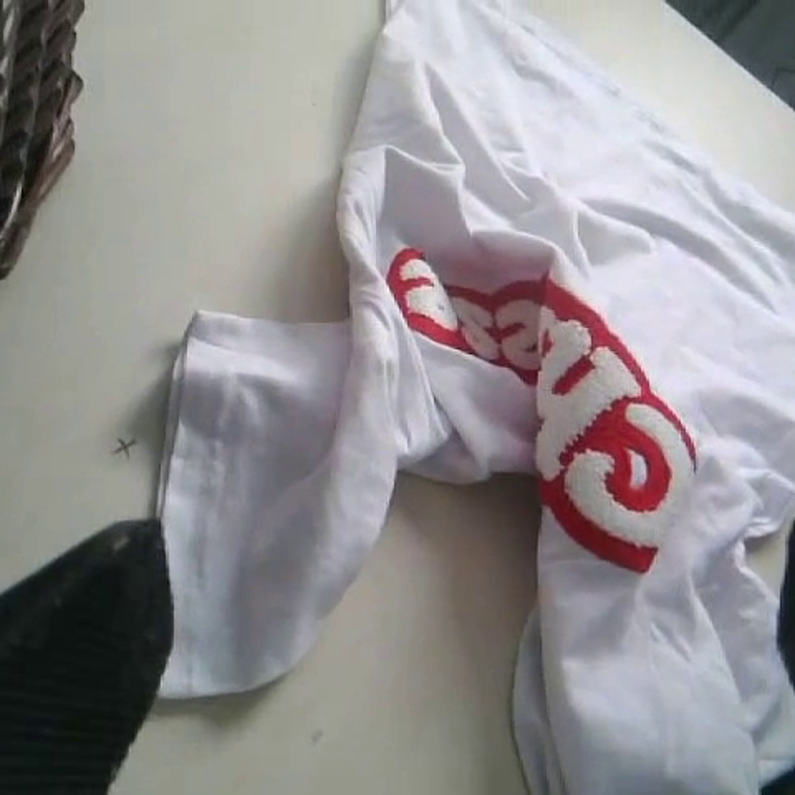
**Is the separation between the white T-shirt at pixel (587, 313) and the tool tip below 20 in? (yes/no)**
yes

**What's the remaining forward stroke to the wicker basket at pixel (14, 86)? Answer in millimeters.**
about 196 mm

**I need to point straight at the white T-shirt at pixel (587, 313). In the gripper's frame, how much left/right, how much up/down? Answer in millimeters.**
right: 55 mm, down: 47 mm

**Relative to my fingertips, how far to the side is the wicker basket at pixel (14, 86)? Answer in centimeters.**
left: 15.9 cm

